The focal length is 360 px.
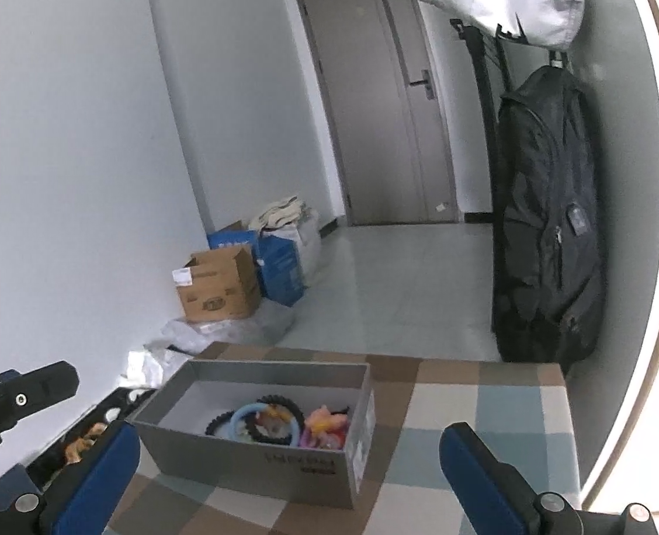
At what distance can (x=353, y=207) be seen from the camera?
274.8 cm

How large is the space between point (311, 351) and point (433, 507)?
0.26 metres

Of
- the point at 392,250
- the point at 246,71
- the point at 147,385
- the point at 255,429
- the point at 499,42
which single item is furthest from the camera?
the point at 392,250

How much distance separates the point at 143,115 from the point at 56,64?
42.0 cm

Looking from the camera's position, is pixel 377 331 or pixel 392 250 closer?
pixel 377 331

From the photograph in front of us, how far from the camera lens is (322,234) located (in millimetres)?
2623

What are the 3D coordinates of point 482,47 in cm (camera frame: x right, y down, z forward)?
(42.9, -61.8, 79.4)

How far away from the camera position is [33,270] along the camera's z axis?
79.5 centimetres

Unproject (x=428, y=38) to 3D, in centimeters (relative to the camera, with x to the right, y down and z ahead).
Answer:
(70.0, -157.2, 202.7)

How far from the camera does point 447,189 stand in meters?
2.41

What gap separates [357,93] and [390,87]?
9.57 inches

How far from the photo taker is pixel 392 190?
8.462ft

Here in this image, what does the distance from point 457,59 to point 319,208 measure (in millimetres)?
1461

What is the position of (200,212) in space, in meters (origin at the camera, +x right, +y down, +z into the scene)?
(-0.555, -0.249, 1.492)

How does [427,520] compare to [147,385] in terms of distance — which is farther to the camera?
[147,385]

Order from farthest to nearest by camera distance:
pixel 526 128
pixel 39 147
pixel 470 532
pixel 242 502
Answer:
1. pixel 39 147
2. pixel 526 128
3. pixel 242 502
4. pixel 470 532

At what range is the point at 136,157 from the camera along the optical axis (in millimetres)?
1144

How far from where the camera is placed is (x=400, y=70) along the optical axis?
7.223 feet

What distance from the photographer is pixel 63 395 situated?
131 millimetres

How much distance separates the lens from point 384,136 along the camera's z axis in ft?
8.03

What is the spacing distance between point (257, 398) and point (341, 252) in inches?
75.90

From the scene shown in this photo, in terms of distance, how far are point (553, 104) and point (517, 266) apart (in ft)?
0.76
